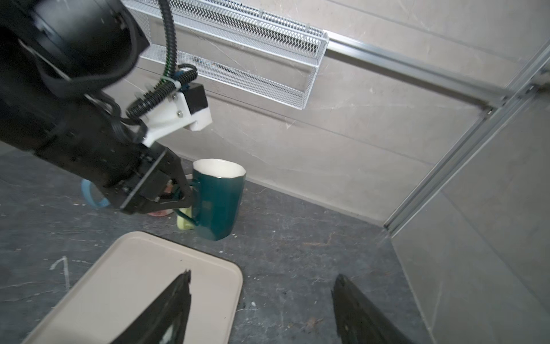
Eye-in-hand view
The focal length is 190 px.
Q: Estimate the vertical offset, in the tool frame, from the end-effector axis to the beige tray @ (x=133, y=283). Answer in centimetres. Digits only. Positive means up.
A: -24
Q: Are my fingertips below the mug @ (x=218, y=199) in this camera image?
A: yep
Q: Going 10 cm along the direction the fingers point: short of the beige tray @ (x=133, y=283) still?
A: yep
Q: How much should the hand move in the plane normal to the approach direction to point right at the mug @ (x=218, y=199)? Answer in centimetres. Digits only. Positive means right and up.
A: [-7, -7]
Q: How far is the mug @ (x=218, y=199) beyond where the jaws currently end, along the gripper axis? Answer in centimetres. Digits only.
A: 17
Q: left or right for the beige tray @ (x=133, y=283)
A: left
